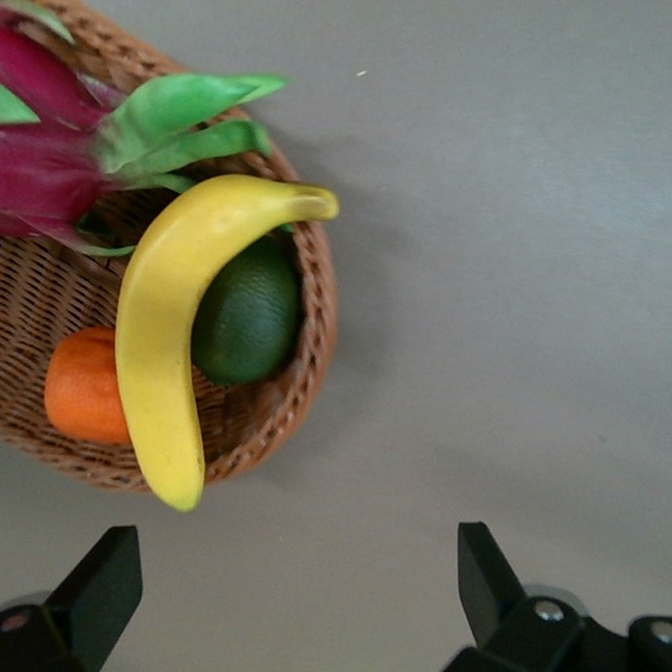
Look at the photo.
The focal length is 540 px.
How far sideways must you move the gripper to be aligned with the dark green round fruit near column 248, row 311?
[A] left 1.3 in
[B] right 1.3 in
[A] left 1.3 in
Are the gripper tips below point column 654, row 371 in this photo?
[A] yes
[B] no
[A] yes
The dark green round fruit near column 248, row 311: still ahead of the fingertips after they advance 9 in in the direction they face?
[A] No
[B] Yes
[A] No
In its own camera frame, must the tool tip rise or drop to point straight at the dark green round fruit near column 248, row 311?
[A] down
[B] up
[B] up
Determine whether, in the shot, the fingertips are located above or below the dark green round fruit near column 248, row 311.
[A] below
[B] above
[A] below
